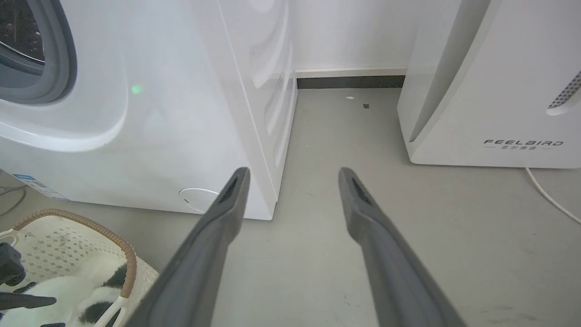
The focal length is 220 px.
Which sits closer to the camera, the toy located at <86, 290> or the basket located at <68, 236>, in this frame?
The toy
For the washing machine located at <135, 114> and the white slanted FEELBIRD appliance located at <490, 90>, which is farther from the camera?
The white slanted FEELBIRD appliance
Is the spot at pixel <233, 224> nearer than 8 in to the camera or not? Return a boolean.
True
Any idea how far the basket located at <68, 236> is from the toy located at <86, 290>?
5.8 in
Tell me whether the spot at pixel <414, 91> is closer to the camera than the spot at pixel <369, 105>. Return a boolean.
True
